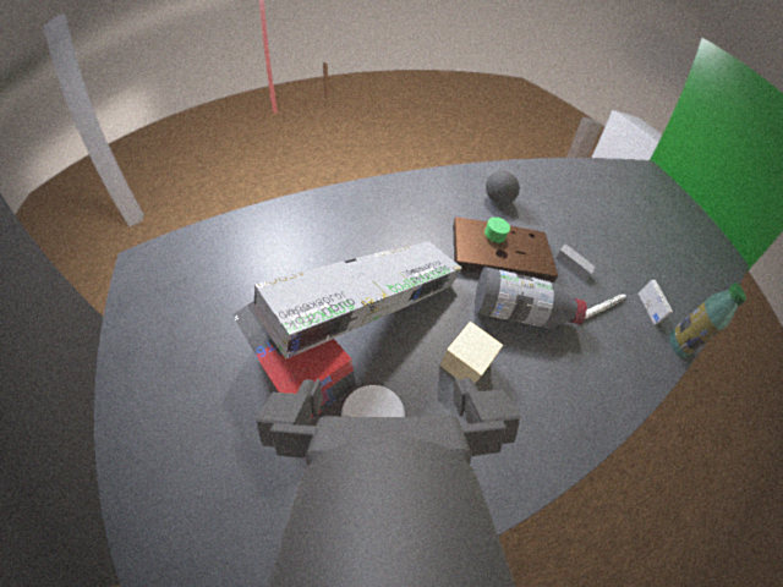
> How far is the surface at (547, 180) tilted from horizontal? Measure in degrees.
0°
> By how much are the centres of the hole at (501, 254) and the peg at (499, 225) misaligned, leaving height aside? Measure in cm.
3.7 centimetres
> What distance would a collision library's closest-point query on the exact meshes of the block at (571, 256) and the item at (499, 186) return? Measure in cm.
10.7 centimetres
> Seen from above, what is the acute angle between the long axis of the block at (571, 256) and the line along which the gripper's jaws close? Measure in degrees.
47°
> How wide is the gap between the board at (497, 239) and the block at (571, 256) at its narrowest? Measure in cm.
1.8 centimetres
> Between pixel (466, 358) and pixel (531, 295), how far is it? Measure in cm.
10.4 centimetres
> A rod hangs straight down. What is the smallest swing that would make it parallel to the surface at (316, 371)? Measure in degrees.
90°
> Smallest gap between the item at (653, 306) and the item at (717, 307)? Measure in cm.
2.9 centimetres
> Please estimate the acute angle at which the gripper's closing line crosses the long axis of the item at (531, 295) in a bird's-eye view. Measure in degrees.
13°
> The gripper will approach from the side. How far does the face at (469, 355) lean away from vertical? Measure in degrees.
89°
